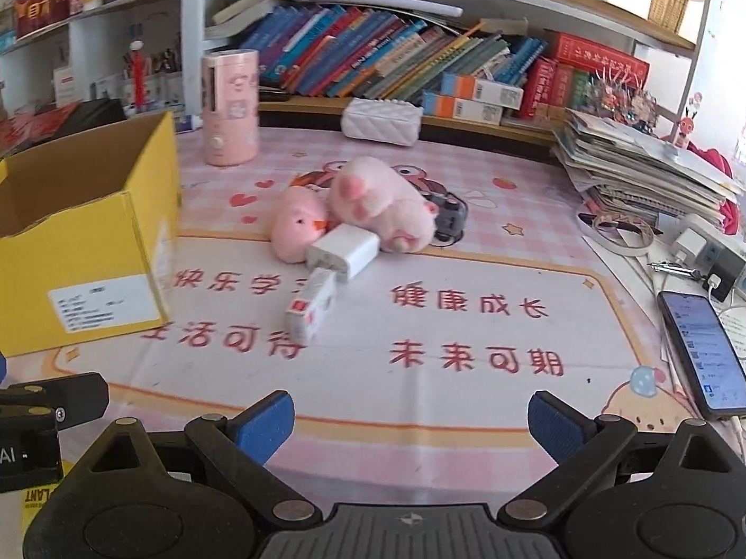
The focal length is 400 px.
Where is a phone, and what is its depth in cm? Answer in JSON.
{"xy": [707, 353], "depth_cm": 29.8}
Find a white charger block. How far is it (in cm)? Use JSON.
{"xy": [344, 251], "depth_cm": 32.1}
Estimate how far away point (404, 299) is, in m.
0.326
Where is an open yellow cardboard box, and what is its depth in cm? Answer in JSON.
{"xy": [90, 246], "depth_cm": 19.6}
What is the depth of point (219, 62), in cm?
39.0
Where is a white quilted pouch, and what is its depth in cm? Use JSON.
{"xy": [381, 119], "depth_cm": 56.2}
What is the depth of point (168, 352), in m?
0.249
